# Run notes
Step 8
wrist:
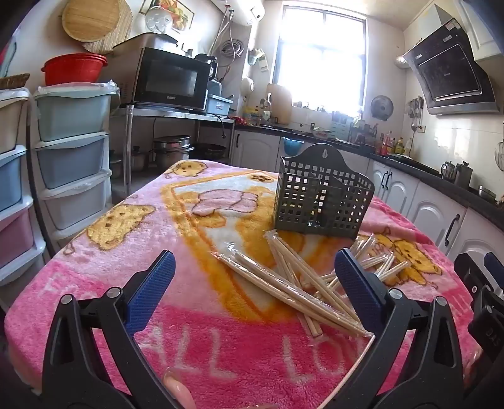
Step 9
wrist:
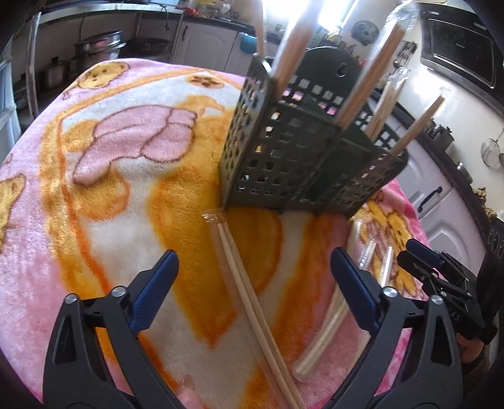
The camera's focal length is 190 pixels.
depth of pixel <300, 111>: 10.9 cm
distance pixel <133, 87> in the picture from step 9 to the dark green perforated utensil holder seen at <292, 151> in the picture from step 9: 32.7 cm
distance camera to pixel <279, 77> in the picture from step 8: 200.8 cm
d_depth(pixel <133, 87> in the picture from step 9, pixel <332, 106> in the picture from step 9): 8.5 cm
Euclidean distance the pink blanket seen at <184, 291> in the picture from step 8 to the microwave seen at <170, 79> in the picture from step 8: 87.7 cm
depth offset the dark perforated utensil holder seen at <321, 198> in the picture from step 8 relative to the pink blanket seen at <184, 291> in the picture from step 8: 14.0 cm
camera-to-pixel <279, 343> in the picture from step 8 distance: 14.3 cm
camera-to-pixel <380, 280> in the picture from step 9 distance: 18.4 cm
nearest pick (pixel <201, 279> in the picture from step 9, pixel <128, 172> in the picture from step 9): pixel <201, 279> in the picture from step 9
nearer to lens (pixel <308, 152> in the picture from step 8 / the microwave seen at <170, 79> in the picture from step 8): pixel <308, 152> in the picture from step 8
